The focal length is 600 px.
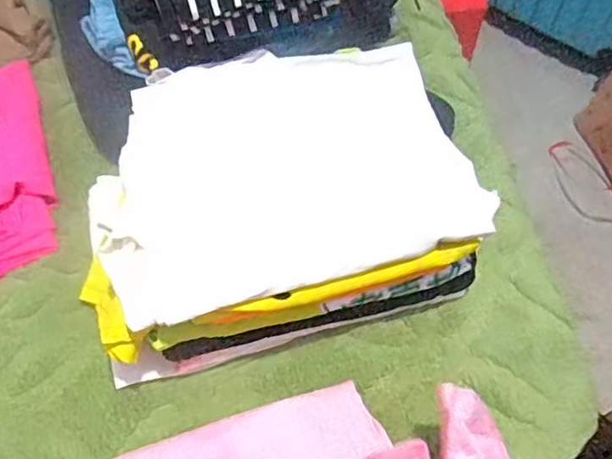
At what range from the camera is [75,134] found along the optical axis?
0.590 metres

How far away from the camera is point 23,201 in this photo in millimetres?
534

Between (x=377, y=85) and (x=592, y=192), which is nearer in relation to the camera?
(x=377, y=85)

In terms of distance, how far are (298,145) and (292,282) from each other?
13.3 centimetres

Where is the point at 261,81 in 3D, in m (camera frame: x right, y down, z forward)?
(-0.039, -0.129, 0.522)

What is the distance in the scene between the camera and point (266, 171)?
1.559 feet

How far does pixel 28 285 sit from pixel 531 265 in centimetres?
45.4

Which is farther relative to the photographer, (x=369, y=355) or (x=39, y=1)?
(x=39, y=1)

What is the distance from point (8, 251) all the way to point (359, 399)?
0.333m

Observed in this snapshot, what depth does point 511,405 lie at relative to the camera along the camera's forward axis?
475mm

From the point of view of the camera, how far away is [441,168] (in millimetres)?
457

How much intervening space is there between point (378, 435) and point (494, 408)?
0.098 meters

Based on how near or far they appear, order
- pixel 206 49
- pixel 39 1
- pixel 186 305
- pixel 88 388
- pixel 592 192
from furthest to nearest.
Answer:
pixel 592 192
pixel 39 1
pixel 206 49
pixel 88 388
pixel 186 305

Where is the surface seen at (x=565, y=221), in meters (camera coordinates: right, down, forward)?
(0.444, -0.014, 1.055)

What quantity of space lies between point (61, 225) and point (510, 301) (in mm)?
409

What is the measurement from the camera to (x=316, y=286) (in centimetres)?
41.9

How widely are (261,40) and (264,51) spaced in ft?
0.036

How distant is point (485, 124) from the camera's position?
2.058 ft

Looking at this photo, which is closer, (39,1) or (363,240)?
(363,240)

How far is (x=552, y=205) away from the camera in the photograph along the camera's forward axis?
3.515 feet

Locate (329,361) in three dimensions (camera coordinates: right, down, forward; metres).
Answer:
(0.019, 0.106, 0.482)

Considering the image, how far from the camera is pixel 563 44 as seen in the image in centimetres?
119.6

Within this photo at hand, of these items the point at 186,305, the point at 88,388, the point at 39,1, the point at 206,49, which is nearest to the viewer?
the point at 186,305
